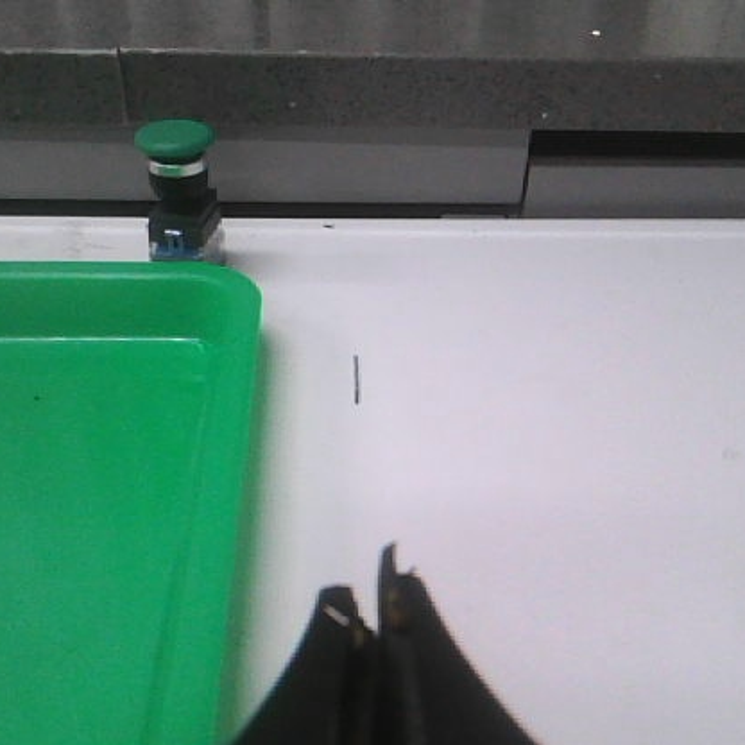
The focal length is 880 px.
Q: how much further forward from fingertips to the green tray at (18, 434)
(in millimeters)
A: 229 mm.
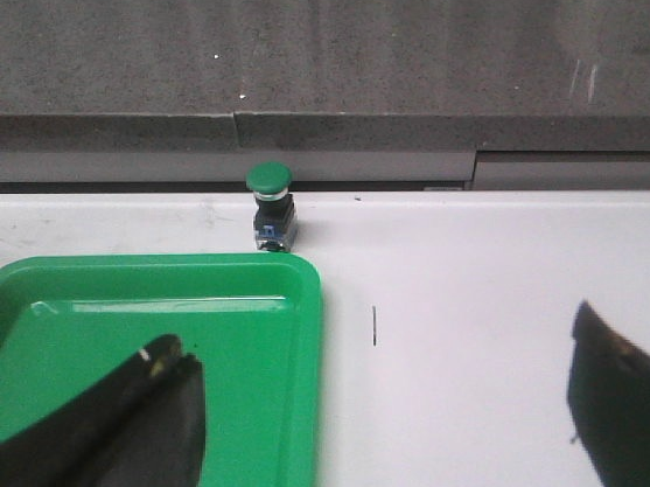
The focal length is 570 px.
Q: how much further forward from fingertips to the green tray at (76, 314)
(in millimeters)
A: 303 mm.
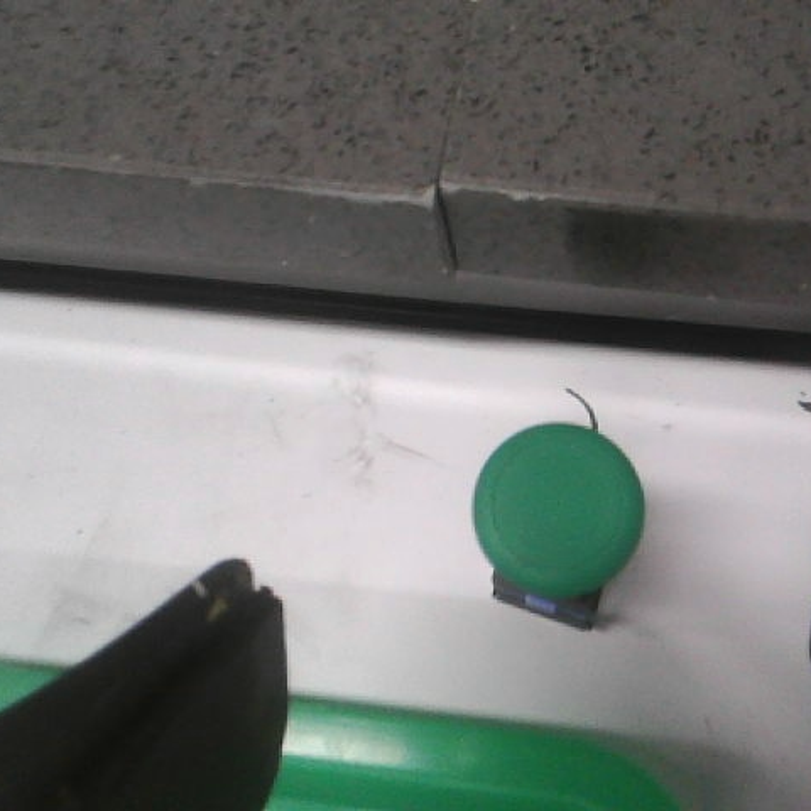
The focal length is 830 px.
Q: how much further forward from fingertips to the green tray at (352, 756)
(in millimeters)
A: 59 mm.
